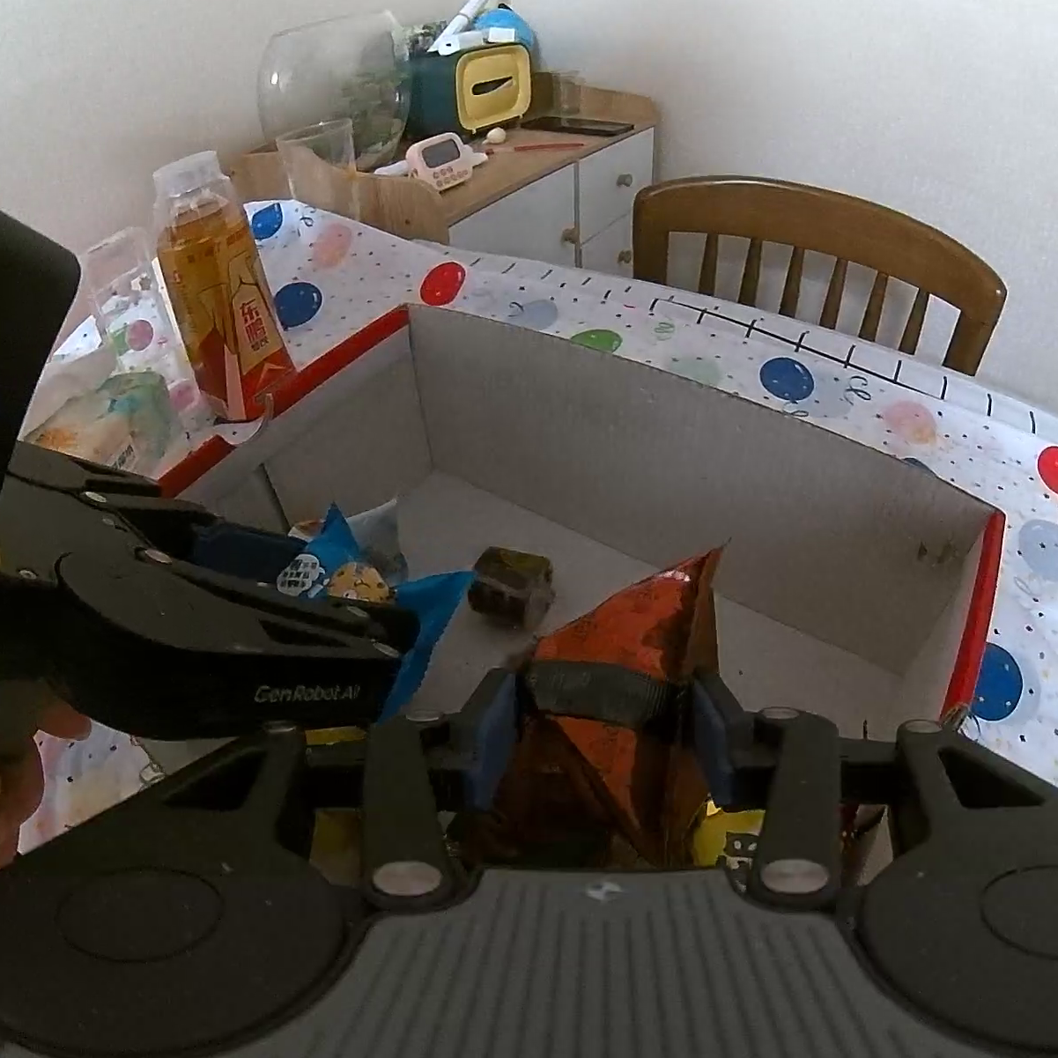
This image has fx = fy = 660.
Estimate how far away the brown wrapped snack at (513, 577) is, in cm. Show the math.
Actual span ~ 3.4 cm
Endpoints: (504, 626), (519, 550)
Span in pixels = sqrt((519 - 504)**2 + (626 - 550)**2) = 77 px
Distance from the camera = focal length * actual span / span in pixels = 660 * 3.4 / 77 = 29.1 cm
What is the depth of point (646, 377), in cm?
25.0
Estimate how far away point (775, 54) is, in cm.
79.8
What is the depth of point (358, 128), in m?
0.685
